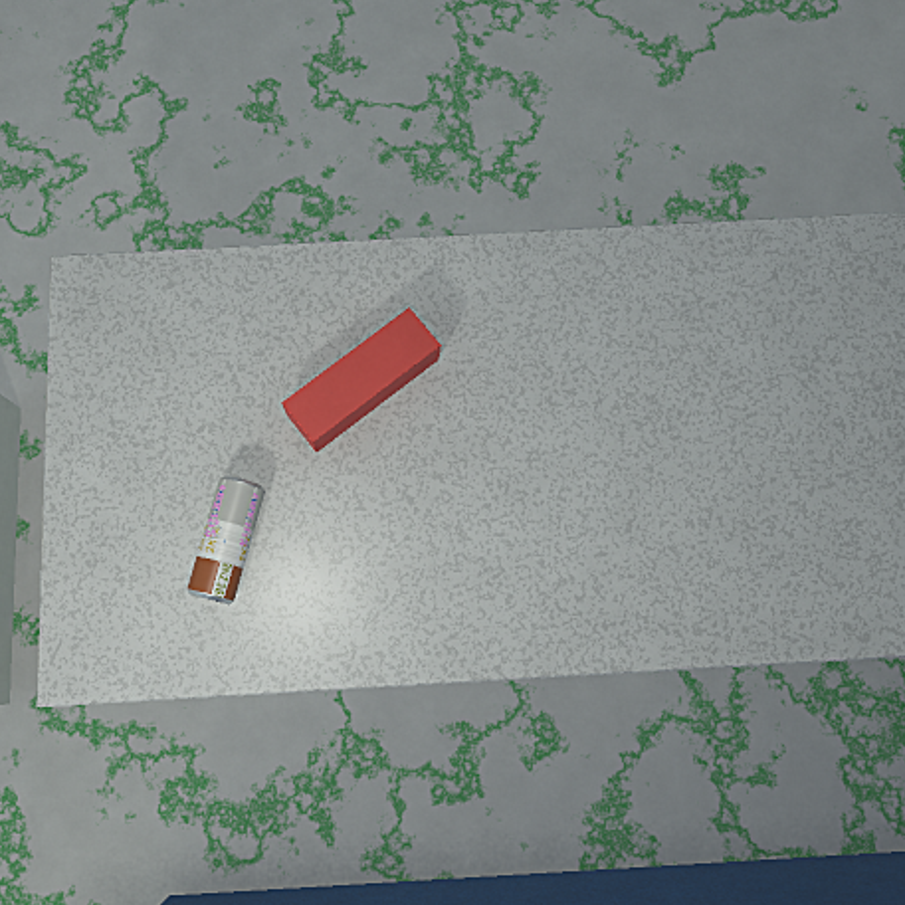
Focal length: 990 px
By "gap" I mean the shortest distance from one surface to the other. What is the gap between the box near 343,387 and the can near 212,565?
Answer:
3 inches
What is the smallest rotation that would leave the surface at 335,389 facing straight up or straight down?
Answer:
0 deg
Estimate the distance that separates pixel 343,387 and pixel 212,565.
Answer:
10 inches
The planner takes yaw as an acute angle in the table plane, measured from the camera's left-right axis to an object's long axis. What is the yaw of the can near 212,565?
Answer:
77 deg
